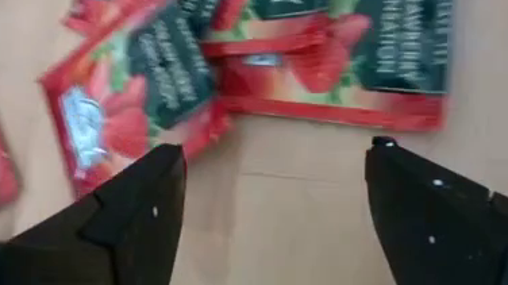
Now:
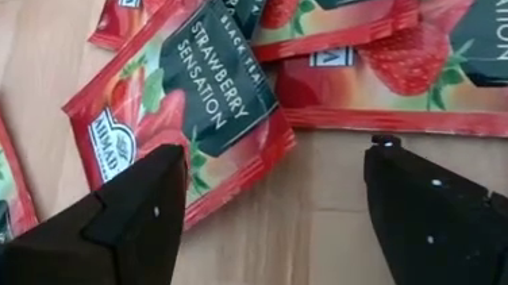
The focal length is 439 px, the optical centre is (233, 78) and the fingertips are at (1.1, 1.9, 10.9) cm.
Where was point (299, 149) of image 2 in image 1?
[233, 128]
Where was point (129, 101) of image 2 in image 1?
[97, 80]
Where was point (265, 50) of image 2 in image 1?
[212, 47]
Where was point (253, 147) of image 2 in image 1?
[198, 125]
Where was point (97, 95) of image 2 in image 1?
[69, 72]
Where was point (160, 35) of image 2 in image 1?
[125, 27]
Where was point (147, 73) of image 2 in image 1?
[114, 58]
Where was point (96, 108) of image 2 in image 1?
[68, 83]
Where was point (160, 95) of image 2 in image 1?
[124, 78]
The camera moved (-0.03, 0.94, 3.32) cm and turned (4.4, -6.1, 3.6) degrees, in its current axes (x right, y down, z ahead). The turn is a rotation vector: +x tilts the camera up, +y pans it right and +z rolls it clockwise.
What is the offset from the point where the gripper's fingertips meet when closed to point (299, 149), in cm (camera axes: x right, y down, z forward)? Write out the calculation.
Same point in image 1: (233, 128)
Lens distortion: small
Without the rotation = (233, 128) rotated by (-4.4, 6.1, -3.6) degrees = (284, 161)
Shift in x = 284 - 299 = -15 px
Pixels from centre = 284 - 233 = 51 px
Depth = (focal length · move right - pixels from centre · move ahead) / shift = (439 · (-0.03) - 51 · 3.32) / (-15) = (-13.17 - 169.32) / (-15) = -182.49 / (-15) = 12.2 cm
Right of the camera = (x - centre x) · depth / focal length = (299 - 233) · 12.2 / 439 = 1.8 cm
Down from the camera = (y - centre y) · depth / focal length = (149 - 78) · 12.2 / 439 = 2.0 cm
From the fingertips = (right, down, depth) - fingertips = (1.8, 2.0, 12.2) - (1.1, 1.9, 10.9) = (0.7, 0.1, 1.3) cm
Between the fingers? maybe
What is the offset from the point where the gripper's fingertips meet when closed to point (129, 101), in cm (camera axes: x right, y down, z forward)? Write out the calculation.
Same point in image 1: (97, 80)
Lens distortion: small
Without the rotation = (97, 80) rotated by (-4.4, 6.1, -3.6) degrees = (148, 120)
Shift in x = 148 - 129 = 19 px
Pixels from centre = 148 - 233 = -85 px
Depth = (focal length · move right - pixels from centre · move ahead) / shift = (439 · (-0.03) - (-85) · 3.32) / 19 = (-13.17 - (-282.2)) / 19 = 269.03 / 19 = 14.2 cm
Right of the camera = (x - centre x) · depth / focal length = (129 - 233) · 14.2 / 439 = -3.4 cm
Down from the camera = (y - centre y) · depth / focal length = (101 - 78) · 14.2 / 439 = 0.7 cm
From the fingertips = (right, down, depth) - fingertips = (-3.4, 0.7, 14.2) - (1.1, 1.9, 10.9) = (-4.5, -1.2, 3.3) cm
Between the fingers? no
